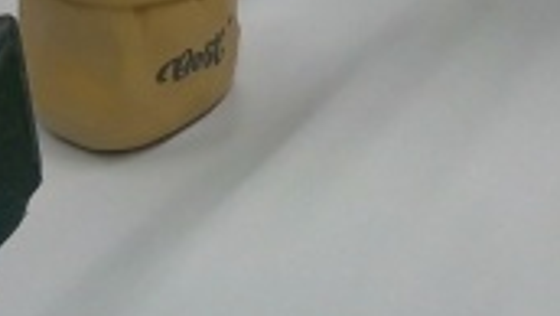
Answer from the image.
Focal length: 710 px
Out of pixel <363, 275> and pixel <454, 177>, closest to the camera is pixel <363, 275>.
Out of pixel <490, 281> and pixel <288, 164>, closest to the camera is pixel <490, 281>.
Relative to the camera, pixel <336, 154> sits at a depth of 27 cm.
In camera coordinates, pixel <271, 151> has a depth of 27 cm.
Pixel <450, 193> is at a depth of 26 cm.
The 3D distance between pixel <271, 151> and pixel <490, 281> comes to 9 cm.
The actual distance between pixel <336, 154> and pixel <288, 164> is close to 2 cm.
